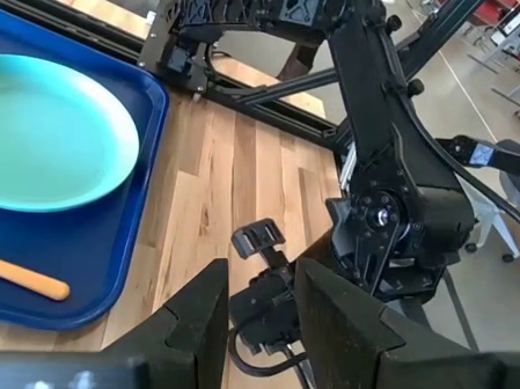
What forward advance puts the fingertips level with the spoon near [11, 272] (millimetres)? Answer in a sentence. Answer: Depth-wise, along the approach, the spoon near [11, 272] lies in front of the fingers by 232mm.
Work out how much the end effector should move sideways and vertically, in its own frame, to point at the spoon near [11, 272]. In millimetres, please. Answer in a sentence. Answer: The in-plane displacement from the gripper axis to the spoon near [11, 272] amounts to 233mm to the left and 129mm down.
